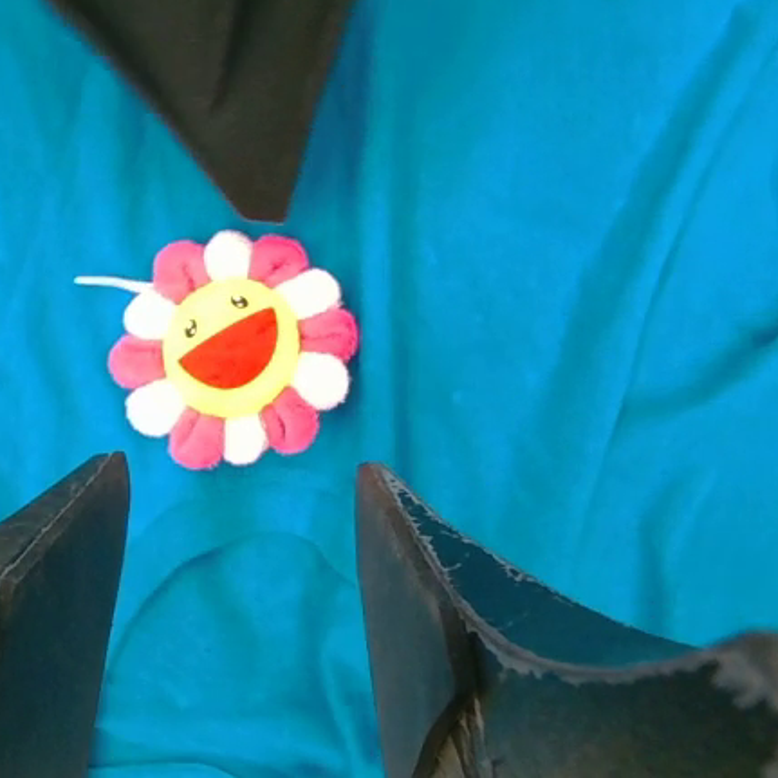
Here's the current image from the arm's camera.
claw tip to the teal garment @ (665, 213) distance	15.8 cm
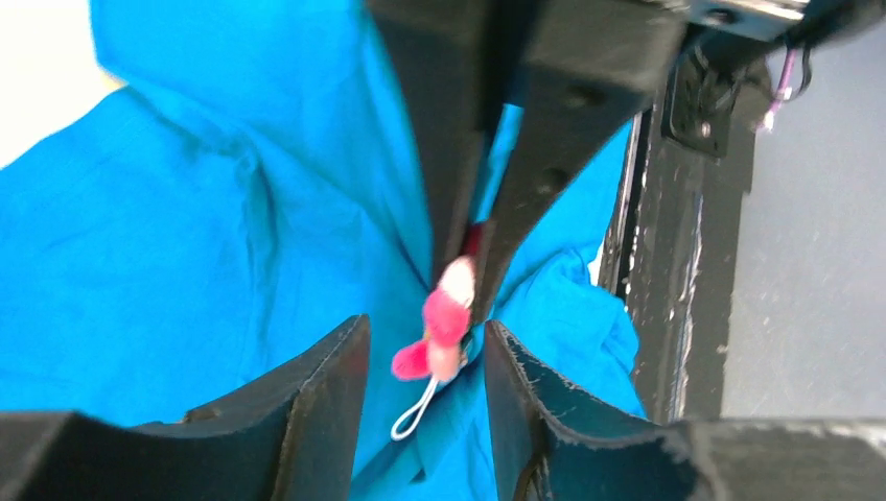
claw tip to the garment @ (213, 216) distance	14.5 cm
